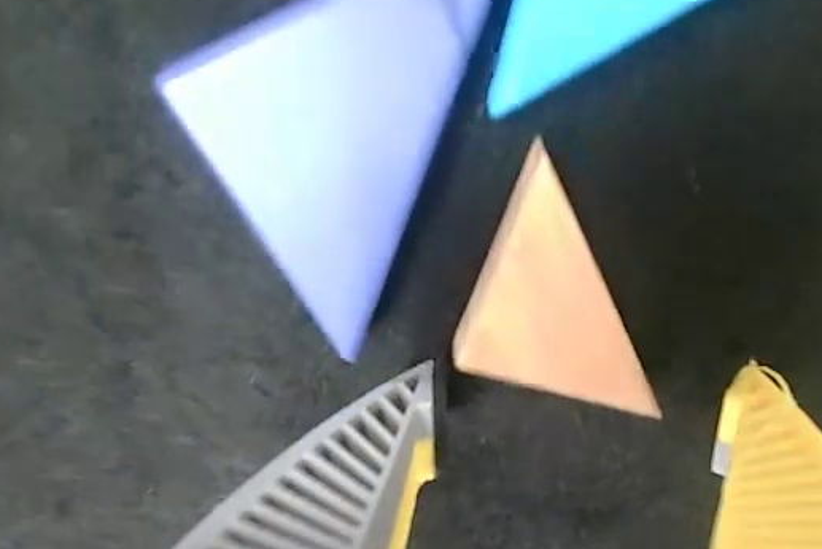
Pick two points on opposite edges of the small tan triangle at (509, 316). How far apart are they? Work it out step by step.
True span ≈ 2.5 cm
Edge pixels: (452, 342), (601, 277)
Apparent span = √((601 - 452)² + (342 - 277)²) = 163 px
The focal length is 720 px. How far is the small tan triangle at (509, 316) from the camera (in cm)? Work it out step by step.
Depth = focal length · true span / apparent span = 720 · 2.5 / 163 = 11.0 cm
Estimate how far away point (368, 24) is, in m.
0.081
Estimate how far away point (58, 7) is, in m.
0.089
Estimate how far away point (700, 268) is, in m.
0.107
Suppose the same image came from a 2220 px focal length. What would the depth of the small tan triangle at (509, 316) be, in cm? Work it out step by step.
Depth = focal length · true span / apparent span = 2220 · 2.5 / 163 = 34.0 cm
